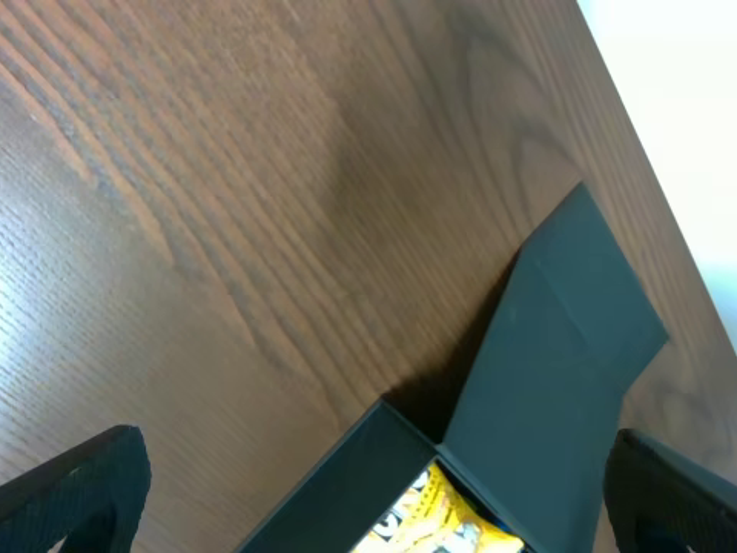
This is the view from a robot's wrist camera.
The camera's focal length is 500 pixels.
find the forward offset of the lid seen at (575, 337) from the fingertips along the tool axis 292 mm
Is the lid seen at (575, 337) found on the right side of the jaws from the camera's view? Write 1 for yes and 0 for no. 1
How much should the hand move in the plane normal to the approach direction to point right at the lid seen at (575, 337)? 174 mm to the right and 163 mm down
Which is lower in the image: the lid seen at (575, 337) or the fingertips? the fingertips
